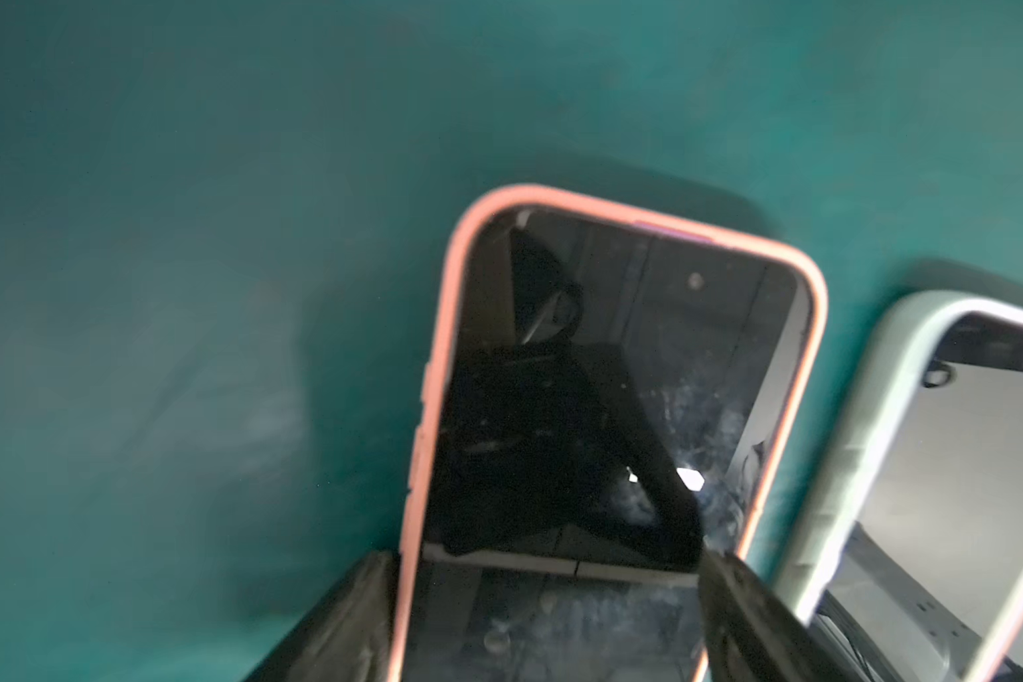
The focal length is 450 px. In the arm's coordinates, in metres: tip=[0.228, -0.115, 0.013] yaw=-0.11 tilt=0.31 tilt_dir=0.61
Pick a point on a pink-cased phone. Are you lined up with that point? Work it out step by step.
Pink-cased phone: pixel (608, 367)
Spot straight below the gripper: (551, 580)
Error right in the image ≈ 0.011 m
Error up in the image ≈ 0.044 m
Image right, in the arm's axes = (cos(yaw), sin(yaw)) = (cos(-0.11), sin(-0.11)) = (0.994, -0.110)
Image up, in the arm's axes = (-sin(yaw), cos(yaw)) = (0.110, 0.994)
Move = error right × image right + error up × image up = 0.011 × (0.994, -0.110) + 0.044 × (0.110, 0.994) = (0.016, 0.043) m
New position = tip + move = (0.228, -0.115) + (0.016, 0.043) = (0.244, -0.072) m
Distance to move = √(0.016² + 0.043²) = 0.046 m
Lined up (within 0.02 m)? 0.046 ≥ 0.02, so no
